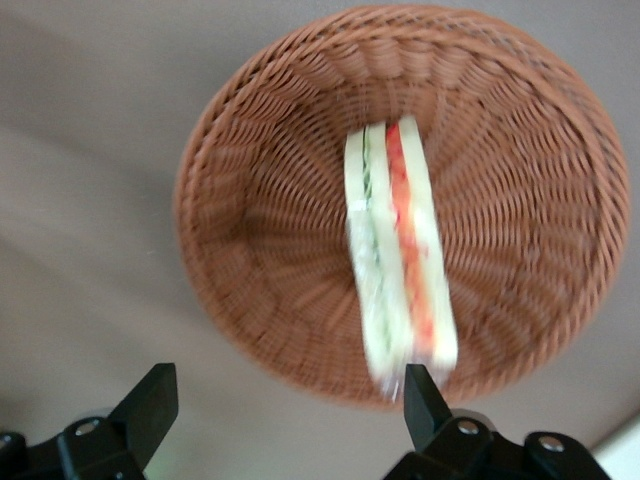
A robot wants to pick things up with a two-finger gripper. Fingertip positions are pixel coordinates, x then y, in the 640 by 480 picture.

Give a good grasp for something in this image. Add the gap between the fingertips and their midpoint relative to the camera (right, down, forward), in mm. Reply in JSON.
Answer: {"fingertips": [[344, 308], [470, 304]], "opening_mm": 73, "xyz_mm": [49, 36, 229]}

